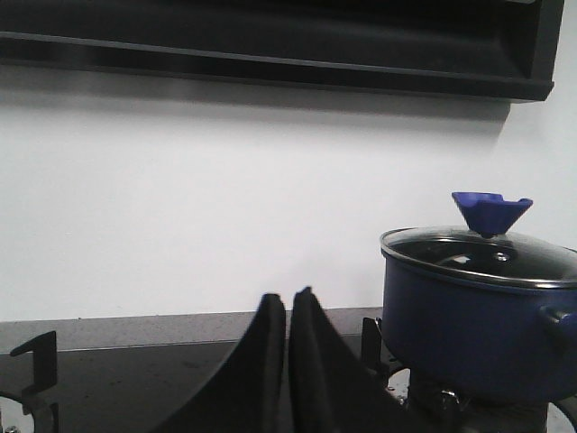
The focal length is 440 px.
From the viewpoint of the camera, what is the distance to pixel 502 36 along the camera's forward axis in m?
0.61

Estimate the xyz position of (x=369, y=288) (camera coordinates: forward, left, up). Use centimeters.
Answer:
(65.2, -11.8, -13.1)

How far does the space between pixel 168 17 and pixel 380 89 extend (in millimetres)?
262

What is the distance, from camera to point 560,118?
2.228 ft

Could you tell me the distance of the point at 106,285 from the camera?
0.57 metres

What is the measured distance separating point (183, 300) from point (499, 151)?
50.4cm

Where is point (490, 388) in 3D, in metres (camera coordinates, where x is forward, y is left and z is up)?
(0.308, -0.139, -0.130)

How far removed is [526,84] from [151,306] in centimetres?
56.6

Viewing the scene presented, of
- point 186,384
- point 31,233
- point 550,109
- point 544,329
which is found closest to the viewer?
point 544,329

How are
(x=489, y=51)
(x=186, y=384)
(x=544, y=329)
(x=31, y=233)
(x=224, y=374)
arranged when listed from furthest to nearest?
(x=489, y=51), (x=31, y=233), (x=186, y=384), (x=544, y=329), (x=224, y=374)

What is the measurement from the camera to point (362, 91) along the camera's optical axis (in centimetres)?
56.9

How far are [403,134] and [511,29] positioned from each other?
199 millimetres

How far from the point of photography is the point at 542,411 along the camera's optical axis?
0.33m

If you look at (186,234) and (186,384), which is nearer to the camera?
(186,384)

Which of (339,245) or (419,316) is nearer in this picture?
(419,316)

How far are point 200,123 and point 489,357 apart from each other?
41.6 centimetres

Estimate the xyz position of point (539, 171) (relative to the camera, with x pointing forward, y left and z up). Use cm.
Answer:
(68.7, -38.4, 4.1)

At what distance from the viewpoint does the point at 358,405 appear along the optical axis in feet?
0.20

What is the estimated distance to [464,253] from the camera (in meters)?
0.34

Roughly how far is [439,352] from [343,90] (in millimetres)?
358

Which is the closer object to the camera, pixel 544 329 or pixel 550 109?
pixel 544 329

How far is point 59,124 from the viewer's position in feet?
1.74

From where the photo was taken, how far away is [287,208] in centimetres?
60.8
